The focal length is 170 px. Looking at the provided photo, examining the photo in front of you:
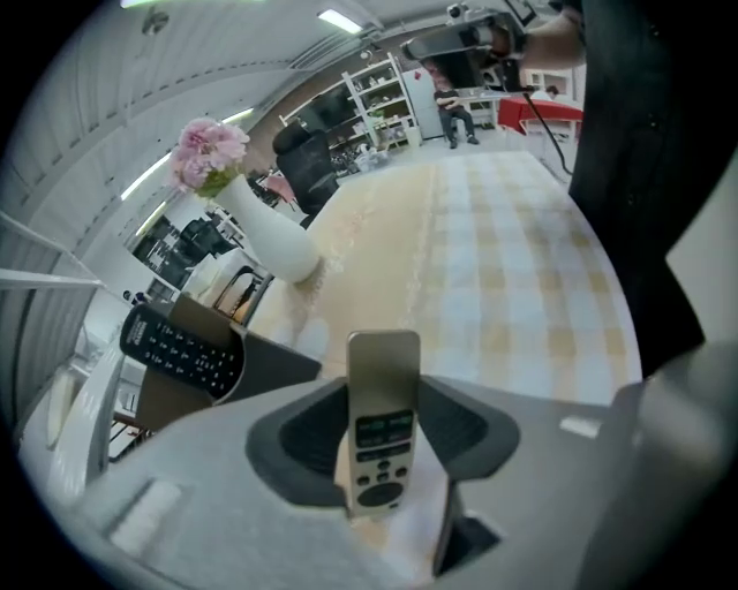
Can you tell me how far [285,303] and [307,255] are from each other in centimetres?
10.1

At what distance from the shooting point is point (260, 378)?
14.6 centimetres

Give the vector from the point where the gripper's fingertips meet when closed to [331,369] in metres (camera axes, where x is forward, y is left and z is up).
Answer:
(0.091, 0.066, -0.042)

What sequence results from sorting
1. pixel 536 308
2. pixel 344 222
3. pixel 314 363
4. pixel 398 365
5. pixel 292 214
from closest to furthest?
pixel 398 365 < pixel 536 308 < pixel 314 363 < pixel 344 222 < pixel 292 214

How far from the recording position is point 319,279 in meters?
0.302

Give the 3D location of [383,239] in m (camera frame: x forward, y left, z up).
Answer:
(0.295, -0.009, 0.093)

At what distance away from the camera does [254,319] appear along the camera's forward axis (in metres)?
0.320

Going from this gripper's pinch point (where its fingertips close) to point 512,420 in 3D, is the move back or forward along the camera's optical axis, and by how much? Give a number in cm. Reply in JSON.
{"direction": "back", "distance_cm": 6.6}

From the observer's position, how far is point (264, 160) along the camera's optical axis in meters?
3.523

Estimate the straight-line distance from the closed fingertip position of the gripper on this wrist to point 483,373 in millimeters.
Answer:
96

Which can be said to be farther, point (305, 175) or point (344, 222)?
point (305, 175)

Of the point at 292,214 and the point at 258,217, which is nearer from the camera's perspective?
the point at 258,217

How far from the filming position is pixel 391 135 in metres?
3.003

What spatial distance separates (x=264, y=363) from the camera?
0.500 ft

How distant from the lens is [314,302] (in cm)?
27.6

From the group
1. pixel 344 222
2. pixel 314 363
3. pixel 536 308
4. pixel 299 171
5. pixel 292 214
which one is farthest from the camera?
pixel 292 214

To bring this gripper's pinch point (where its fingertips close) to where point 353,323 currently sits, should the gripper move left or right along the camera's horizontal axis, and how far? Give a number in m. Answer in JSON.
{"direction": "left", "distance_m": 0.041}

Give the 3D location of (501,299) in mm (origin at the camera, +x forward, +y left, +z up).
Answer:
(167, -134, -7)

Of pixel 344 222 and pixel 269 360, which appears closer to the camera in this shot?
pixel 269 360

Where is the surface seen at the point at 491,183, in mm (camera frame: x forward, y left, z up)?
(276, -225, 216)

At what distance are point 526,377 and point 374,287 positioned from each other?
0.674 ft

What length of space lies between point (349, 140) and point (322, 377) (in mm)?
4912

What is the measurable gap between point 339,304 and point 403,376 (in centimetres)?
17.8

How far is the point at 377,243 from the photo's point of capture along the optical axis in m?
0.295

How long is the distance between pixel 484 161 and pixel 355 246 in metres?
0.386

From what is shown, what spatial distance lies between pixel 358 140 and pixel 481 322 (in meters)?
4.834

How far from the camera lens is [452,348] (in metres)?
0.162
